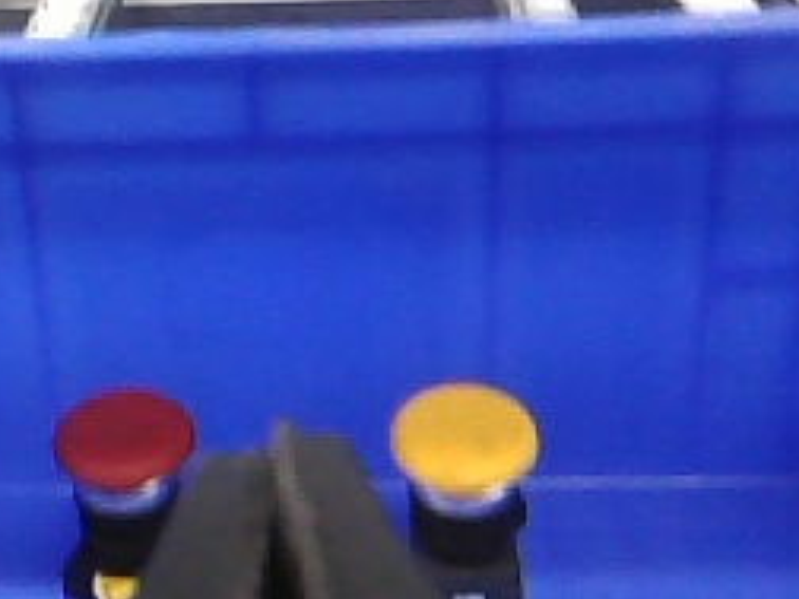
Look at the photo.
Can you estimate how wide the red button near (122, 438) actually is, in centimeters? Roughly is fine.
4 cm
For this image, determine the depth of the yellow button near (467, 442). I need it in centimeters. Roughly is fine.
40 cm
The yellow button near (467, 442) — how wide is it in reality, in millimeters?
36 mm
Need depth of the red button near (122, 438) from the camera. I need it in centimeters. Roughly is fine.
41 cm
